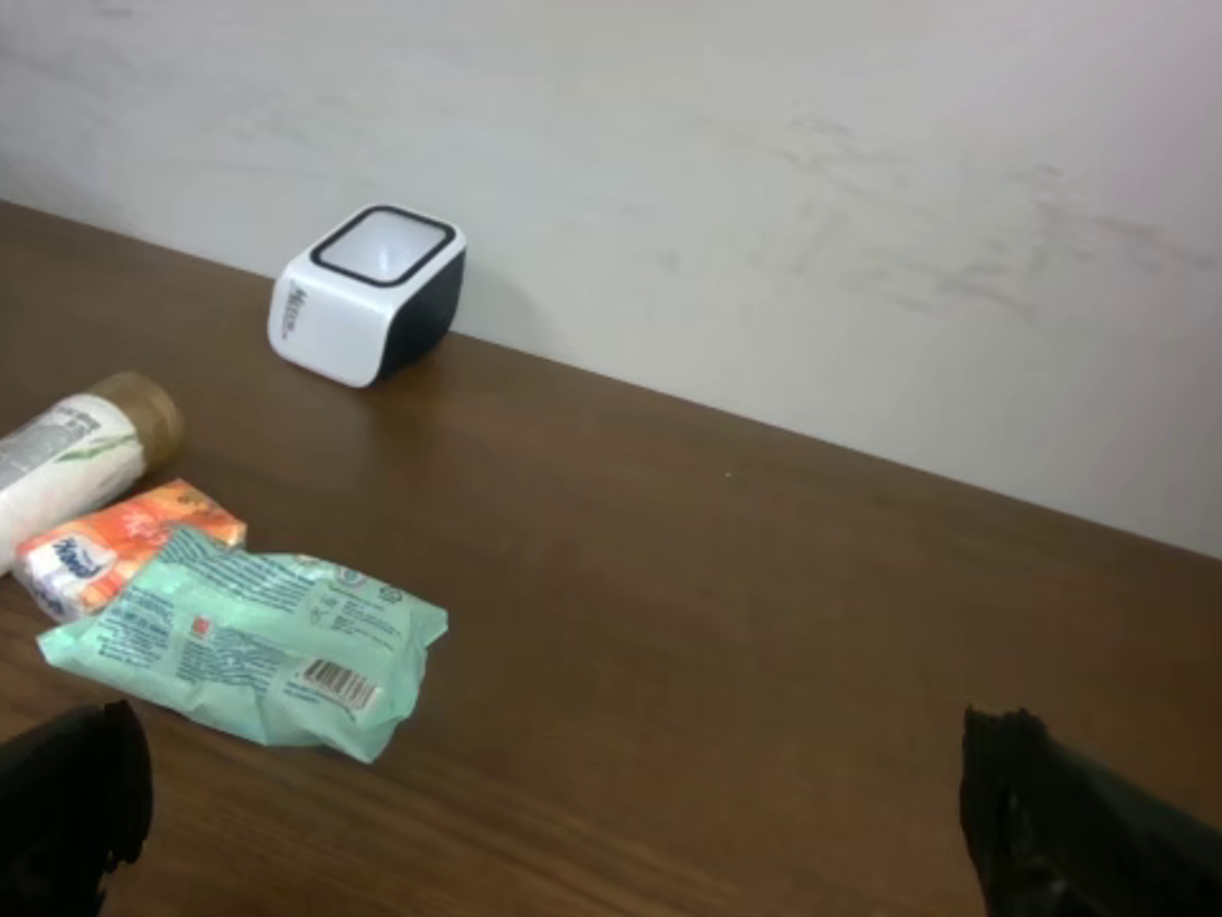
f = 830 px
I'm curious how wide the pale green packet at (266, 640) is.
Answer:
6.4 cm.
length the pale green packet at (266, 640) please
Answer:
10.8 cm.
